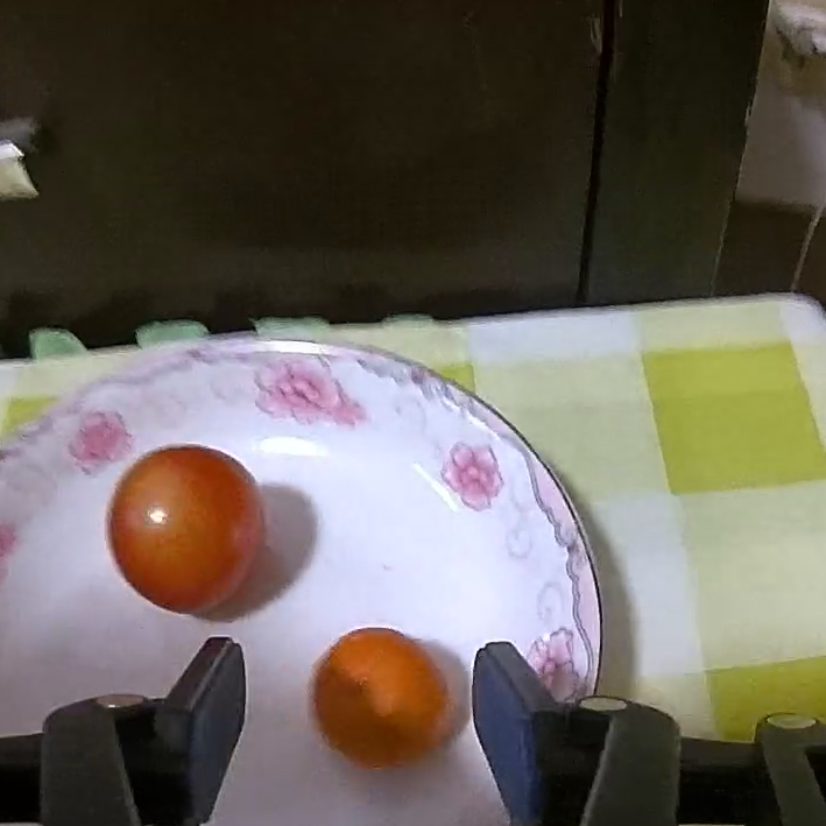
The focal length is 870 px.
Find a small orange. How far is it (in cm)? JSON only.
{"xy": [378, 689], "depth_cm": 19.0}
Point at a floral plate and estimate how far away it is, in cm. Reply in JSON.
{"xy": [409, 510], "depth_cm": 24.2}
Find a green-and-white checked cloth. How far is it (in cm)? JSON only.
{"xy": [771, 557], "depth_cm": 22.8}
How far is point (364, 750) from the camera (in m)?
0.19
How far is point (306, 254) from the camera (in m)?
0.29
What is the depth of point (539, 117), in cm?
24.5
